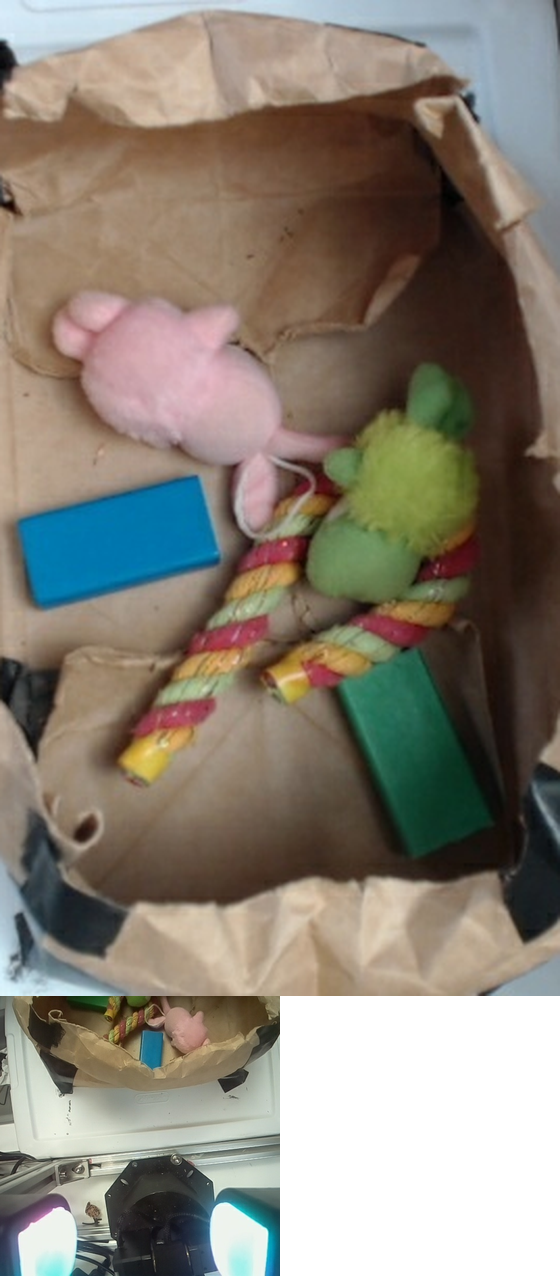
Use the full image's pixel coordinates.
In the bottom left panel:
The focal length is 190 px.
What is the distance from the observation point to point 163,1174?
0.281 metres

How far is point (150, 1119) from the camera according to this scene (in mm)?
298

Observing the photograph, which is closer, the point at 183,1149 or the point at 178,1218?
the point at 178,1218

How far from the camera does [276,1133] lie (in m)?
0.293

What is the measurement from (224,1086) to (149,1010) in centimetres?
15.4

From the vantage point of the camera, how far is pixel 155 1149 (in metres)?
0.302

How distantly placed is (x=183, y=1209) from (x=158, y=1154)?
4.16 inches

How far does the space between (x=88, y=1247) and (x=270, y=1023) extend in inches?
15.46

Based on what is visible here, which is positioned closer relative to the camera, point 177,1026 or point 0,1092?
point 177,1026

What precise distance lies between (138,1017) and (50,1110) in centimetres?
18.8

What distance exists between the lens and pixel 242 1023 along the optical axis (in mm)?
255

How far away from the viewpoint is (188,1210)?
0.210 m

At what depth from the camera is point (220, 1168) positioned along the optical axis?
0.304 m

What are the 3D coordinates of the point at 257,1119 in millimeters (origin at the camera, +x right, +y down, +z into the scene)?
(180, -26, 292)

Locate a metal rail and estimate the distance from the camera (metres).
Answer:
[238,1153], 0.294 metres

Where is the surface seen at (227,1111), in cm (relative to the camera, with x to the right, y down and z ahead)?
(13.3, -3.7, 29.4)

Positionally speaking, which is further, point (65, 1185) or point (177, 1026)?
point (65, 1185)

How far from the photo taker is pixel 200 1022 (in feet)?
0.806
